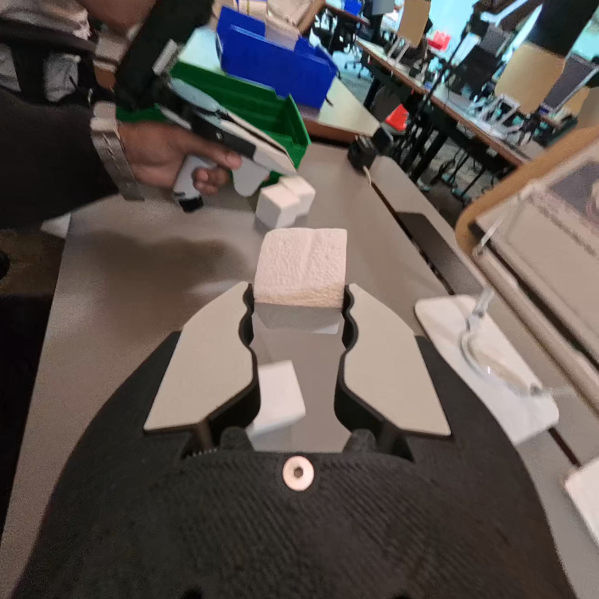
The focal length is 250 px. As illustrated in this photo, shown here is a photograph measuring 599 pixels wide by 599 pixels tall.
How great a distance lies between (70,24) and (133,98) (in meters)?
0.771

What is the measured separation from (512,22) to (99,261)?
224.0 centimetres

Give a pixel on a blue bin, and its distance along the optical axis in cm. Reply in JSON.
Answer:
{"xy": [275, 58], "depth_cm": 60.5}

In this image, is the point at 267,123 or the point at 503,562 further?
the point at 267,123

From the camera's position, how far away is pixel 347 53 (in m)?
4.159

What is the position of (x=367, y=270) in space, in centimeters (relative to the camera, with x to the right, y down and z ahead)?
(11.9, -5.1, 44.4)

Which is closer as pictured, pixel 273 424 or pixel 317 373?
pixel 273 424

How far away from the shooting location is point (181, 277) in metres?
0.323

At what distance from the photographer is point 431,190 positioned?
2.608 metres

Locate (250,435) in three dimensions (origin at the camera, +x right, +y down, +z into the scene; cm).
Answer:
(-4.2, 11.5, 21.4)

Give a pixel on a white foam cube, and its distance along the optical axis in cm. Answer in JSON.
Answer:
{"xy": [299, 269], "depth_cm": 13.5}

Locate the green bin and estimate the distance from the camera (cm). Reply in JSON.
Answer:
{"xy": [259, 103], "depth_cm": 53.4}

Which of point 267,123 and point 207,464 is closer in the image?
point 207,464

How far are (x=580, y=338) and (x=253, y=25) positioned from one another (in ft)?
3.284

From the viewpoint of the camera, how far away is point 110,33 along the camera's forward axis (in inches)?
22.01

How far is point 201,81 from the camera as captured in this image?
48.9cm

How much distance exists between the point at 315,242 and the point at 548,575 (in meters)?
0.130

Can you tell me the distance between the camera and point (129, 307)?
0.282 metres

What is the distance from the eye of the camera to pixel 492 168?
1510mm

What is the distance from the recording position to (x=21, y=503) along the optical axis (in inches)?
7.05

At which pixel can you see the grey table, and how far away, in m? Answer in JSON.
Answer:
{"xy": [145, 291], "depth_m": 0.298}
